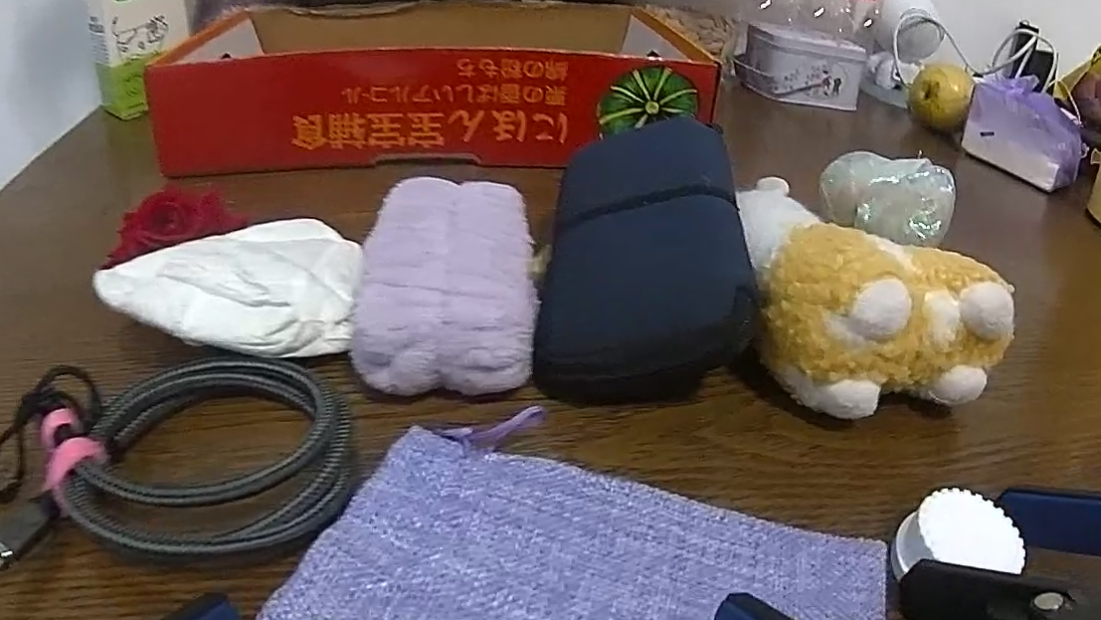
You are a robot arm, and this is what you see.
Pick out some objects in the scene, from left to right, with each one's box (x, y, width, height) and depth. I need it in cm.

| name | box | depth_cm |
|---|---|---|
| coiled gray cable | [54, 357, 301, 204] | 20.2 |
| white plastic packet | [93, 219, 269, 139] | 24.5 |
| red rose | [105, 186, 144, 81] | 27.5 |
| red cardboard box | [145, 2, 574, 175] | 37.2 |
| purple cloth | [350, 177, 186, 219] | 21.9 |
| dark blue pouch | [534, 117, 223, 284] | 22.3 |
| yellow plush toy | [738, 177, 275, 242] | 20.4 |
| purple tissue pack | [962, 77, 122, 115] | 48.2 |

